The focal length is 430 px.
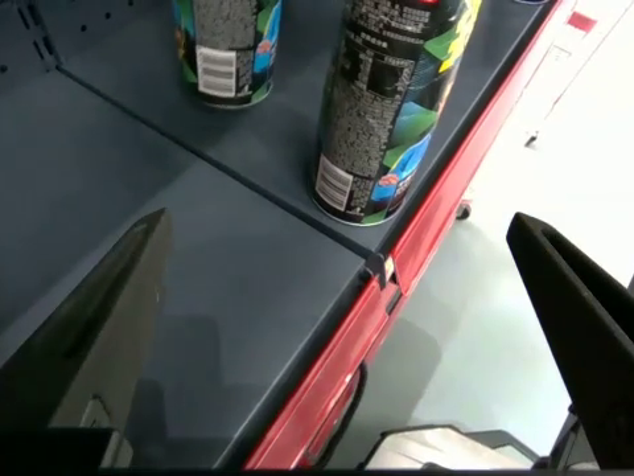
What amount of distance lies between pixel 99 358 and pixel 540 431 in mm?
1238

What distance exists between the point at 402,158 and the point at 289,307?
0.341ft

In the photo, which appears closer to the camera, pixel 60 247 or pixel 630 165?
pixel 60 247

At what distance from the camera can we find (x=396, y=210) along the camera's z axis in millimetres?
292

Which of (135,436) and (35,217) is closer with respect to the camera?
(135,436)

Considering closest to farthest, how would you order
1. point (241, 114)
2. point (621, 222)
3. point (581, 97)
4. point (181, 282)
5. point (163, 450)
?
point (163, 450), point (181, 282), point (241, 114), point (621, 222), point (581, 97)

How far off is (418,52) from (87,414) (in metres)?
0.180

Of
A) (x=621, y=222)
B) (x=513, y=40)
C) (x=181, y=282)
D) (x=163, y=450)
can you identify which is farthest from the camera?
(x=621, y=222)

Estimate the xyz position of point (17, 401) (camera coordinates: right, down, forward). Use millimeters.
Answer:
(-47, 25, 67)

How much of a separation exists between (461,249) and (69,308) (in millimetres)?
1368

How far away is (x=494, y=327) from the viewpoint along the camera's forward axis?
3.992 feet

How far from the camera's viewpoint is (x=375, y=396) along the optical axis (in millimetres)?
1101

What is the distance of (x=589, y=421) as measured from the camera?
0.305 feet

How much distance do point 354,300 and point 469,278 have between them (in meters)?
1.128

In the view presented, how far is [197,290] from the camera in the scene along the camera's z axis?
0.249 meters

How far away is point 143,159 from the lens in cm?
30.0

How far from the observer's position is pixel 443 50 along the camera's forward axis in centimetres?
19.3

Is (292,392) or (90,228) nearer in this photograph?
(292,392)

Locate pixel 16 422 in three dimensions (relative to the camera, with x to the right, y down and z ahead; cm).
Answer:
(-4.5, 2.7, 6.4)

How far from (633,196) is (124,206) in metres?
1.795

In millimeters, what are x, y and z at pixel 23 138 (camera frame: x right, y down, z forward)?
(-202, -68, 298)

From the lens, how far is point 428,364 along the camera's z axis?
1.147m

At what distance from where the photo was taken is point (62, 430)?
0.207 feet
